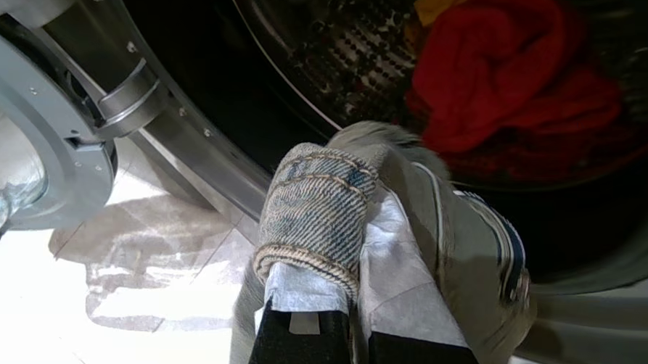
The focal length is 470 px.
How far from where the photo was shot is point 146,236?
1.008 metres

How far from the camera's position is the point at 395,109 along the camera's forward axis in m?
0.658

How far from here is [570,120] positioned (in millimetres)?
563

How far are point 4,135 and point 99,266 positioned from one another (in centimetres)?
60.1

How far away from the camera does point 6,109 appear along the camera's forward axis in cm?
42.7

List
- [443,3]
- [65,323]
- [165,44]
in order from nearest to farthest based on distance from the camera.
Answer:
[165,44], [443,3], [65,323]

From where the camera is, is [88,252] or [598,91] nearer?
[598,91]

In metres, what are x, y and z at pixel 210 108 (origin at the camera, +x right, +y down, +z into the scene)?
(-0.118, -0.076, 0.481)

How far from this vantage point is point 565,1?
0.546 meters

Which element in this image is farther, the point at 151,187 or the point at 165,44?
the point at 151,187

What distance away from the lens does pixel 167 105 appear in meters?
0.522

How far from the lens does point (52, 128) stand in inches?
17.94

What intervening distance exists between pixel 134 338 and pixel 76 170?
50.7cm

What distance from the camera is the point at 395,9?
0.721 m

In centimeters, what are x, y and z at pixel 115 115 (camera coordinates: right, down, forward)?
(-21.4, -6.8, 46.8)

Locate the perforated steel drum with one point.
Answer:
(342, 44)

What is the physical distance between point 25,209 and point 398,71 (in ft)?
1.779

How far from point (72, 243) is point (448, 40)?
0.913 m
